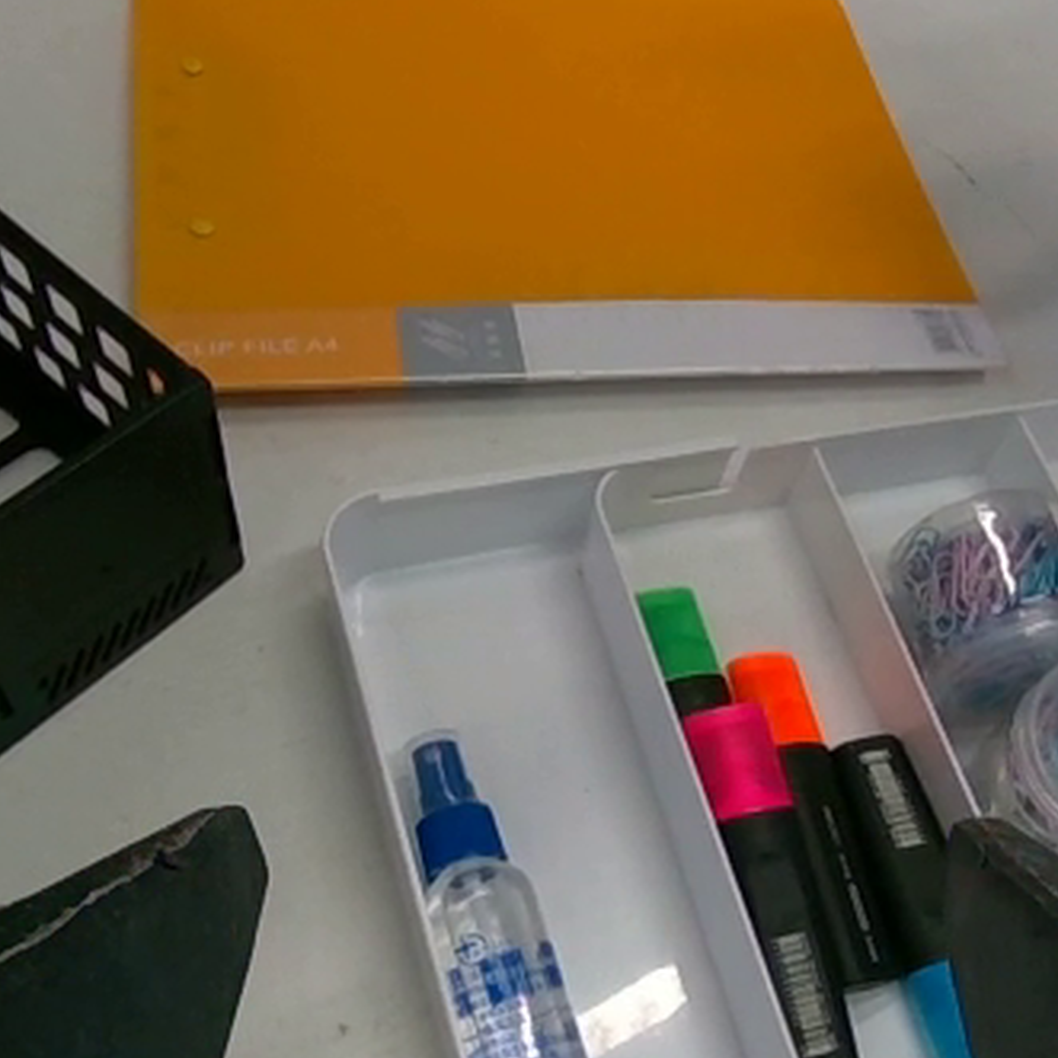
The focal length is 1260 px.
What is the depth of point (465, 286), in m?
0.452
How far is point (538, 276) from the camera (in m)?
0.461
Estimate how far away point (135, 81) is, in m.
0.474
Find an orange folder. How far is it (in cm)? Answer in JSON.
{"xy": [413, 171], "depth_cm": 47.8}
